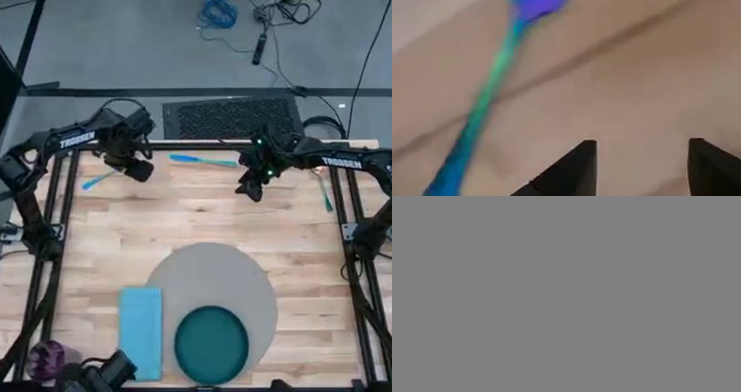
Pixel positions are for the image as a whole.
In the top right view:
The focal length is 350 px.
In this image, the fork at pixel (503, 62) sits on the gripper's left.
